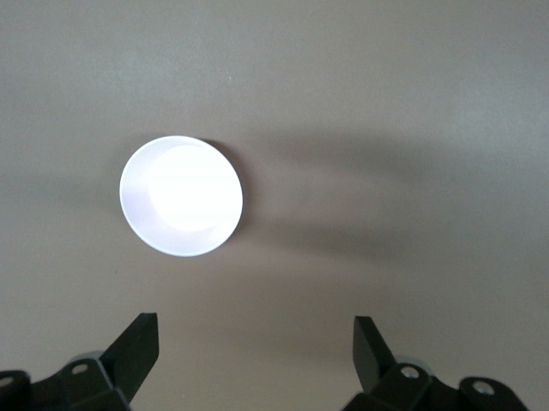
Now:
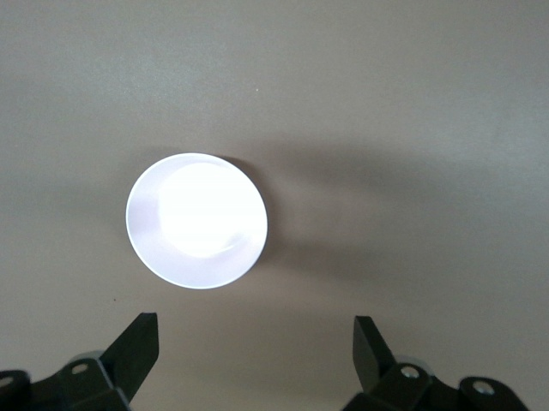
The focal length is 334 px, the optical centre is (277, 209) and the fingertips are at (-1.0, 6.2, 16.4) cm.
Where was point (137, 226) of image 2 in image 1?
[131, 203]
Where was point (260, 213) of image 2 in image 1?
[236, 188]
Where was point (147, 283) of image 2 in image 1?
[144, 255]
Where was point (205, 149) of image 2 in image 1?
[187, 132]
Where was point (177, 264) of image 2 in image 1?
[169, 235]
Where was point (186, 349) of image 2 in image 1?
[184, 313]
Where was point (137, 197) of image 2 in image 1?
[129, 177]
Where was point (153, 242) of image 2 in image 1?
[147, 218]
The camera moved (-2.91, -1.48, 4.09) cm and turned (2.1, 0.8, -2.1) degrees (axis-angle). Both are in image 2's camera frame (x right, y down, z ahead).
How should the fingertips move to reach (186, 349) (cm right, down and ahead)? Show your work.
Same point in image 1: (184, 313)
Lens distortion: small
Without the rotation = (184, 313) rotated by (-2.1, -0.8, 2.1) degrees = (174, 323)
Parallax in y = 323 − 349 = -26 px
Pixels from centre = 323 − 209 = 114 px
Depth = (focal length × move down − pixels from centre × move ahead) ÷ parallax = (334 × (-1.48) − 114 × 4.09) ÷ (-26) = (-494.32 − 466.26) ÷ (-26) = -960.58 ÷ (-26) = 36.9 cm
Right of the camera ≈ -10.1 cm
Down from the camera ≈ 15.7 cm
Offset = (right, down, depth) − fingertips = (-10.1, 15.7, 36.9) − (-1.0, 6.2, 16.4) = (-9.1, 9.5, 20.5) cm
If I closed now, would that point be between the fingertips? no
